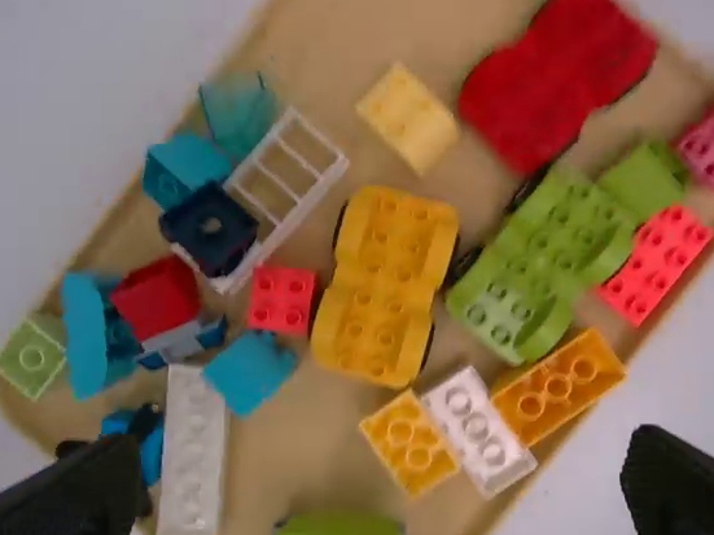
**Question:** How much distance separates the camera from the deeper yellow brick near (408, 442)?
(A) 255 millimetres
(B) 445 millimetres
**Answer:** (A)

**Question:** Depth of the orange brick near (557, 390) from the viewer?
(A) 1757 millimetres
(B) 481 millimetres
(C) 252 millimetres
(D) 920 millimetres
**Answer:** (C)

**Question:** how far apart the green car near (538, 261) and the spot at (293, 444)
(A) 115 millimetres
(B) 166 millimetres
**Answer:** (B)

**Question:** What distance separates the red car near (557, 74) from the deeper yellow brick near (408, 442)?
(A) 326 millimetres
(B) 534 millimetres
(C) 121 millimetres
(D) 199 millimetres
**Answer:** (D)

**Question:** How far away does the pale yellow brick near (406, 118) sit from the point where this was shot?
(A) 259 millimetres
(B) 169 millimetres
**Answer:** (A)

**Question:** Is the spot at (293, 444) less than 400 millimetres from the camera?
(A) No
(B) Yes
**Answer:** (B)

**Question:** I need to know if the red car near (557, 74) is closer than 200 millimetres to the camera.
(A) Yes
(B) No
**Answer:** (B)

